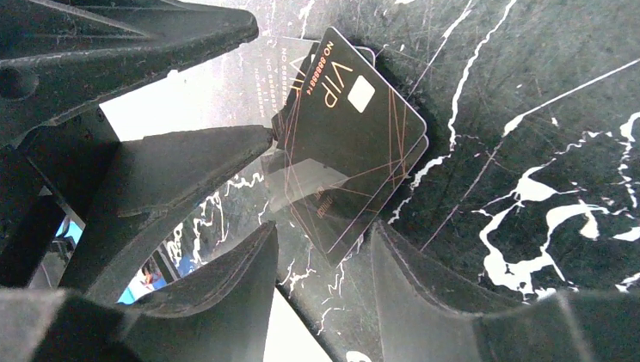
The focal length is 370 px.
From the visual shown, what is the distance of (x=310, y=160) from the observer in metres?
0.170

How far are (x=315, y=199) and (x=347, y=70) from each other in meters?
0.065

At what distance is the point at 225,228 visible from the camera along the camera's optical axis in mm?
275

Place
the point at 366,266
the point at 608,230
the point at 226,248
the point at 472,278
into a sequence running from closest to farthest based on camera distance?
the point at 608,230 < the point at 472,278 < the point at 366,266 < the point at 226,248

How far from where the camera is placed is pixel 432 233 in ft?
0.448

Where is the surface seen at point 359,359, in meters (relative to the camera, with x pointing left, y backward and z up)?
(-0.021, -0.195, -0.094)

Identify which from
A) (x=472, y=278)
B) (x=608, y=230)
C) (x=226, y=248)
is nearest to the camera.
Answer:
(x=608, y=230)

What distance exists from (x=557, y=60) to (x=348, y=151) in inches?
3.08

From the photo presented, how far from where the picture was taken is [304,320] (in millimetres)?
225

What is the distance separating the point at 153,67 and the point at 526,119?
0.114 metres

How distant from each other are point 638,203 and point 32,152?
0.187 meters

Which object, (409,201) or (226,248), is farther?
(226,248)

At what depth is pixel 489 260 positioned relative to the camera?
12.2 centimetres

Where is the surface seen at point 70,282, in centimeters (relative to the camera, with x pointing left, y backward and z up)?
(9.3, -14.0, -3.8)

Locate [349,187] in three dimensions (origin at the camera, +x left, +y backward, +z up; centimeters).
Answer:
(-1.3, -15.7, -0.3)

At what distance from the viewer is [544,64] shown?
0.094 meters

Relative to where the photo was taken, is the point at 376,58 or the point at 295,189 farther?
the point at 295,189

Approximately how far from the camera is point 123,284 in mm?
154

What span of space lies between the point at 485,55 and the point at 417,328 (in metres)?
0.077

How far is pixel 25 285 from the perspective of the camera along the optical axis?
0.145 meters

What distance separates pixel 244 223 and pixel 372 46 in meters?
0.155

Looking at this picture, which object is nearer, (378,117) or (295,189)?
(378,117)

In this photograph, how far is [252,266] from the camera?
10.2cm
